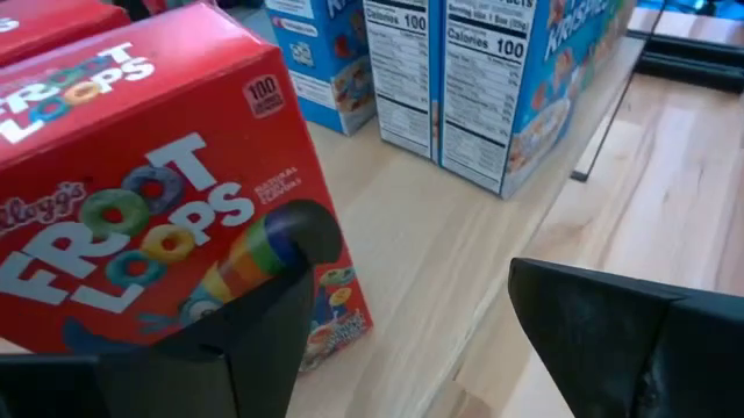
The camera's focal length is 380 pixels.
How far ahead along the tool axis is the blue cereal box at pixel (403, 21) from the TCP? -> 87mm
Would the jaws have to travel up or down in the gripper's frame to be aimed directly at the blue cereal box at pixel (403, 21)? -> up
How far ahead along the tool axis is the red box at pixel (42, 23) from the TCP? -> 8mm
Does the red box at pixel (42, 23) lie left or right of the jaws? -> left
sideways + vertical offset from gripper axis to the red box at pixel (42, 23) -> left 94mm, up 68mm
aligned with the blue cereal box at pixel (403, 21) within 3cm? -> nope
